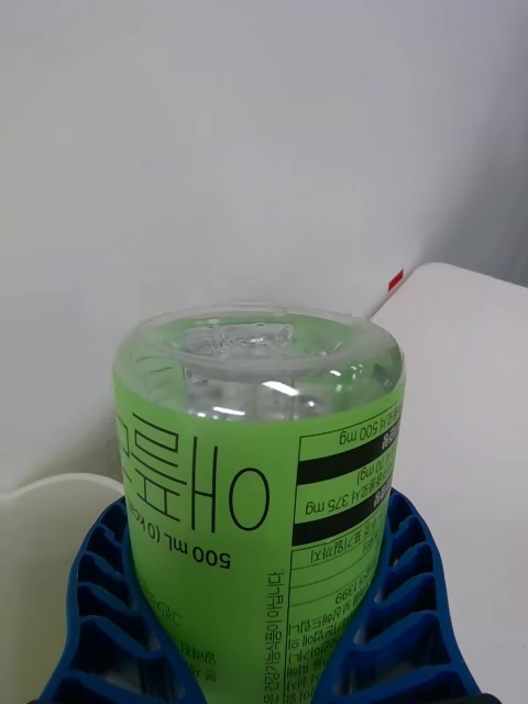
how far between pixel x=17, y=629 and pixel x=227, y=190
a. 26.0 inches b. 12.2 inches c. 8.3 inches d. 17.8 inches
d. 17.8 inches

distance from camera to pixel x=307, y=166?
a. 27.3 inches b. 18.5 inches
b. 18.5 inches

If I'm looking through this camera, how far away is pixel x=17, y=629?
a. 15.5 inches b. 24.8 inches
a. 15.5 inches

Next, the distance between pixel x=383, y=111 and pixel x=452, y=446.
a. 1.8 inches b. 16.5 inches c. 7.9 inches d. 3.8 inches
b. 16.5 inches

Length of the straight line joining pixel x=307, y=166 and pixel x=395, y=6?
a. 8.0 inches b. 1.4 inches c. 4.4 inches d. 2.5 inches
a. 8.0 inches

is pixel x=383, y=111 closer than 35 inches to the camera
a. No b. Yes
b. Yes

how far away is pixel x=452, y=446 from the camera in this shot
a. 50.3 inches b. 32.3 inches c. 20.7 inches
c. 20.7 inches

